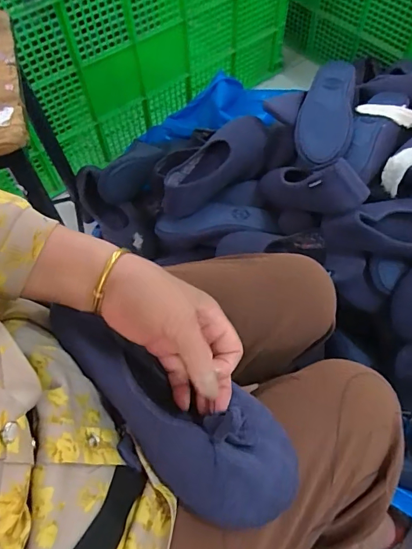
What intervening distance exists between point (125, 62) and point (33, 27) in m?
0.23

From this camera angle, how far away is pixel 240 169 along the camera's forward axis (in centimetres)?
83.0

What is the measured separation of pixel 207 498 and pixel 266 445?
0.192 ft

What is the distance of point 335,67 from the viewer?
0.84 m

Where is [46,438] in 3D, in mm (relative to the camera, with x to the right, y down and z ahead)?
(-107, 110, 288)

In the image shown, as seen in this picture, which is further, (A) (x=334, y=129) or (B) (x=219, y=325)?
(A) (x=334, y=129)

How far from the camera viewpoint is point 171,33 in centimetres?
99.4

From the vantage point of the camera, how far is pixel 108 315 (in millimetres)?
331

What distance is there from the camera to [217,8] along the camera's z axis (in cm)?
104.0

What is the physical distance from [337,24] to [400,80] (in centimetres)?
54.6

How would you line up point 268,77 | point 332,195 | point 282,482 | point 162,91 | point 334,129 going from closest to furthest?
point 282,482, point 332,195, point 334,129, point 162,91, point 268,77

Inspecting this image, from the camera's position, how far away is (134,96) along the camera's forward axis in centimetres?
106.6

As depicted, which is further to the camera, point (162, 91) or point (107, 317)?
point (162, 91)

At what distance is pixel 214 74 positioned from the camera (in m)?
1.15

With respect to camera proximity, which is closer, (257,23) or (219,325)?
(219,325)

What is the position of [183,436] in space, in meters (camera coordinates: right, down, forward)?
(-0.017, 0.123, 0.326)

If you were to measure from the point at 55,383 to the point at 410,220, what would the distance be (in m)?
0.63

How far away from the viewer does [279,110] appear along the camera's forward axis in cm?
78.3

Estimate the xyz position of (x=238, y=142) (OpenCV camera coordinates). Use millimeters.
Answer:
(64, -257, 811)

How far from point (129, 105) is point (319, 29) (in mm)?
682

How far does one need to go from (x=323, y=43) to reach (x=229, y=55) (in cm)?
37.6

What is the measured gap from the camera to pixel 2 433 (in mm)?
220

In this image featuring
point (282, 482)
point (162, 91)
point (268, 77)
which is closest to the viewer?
point (282, 482)
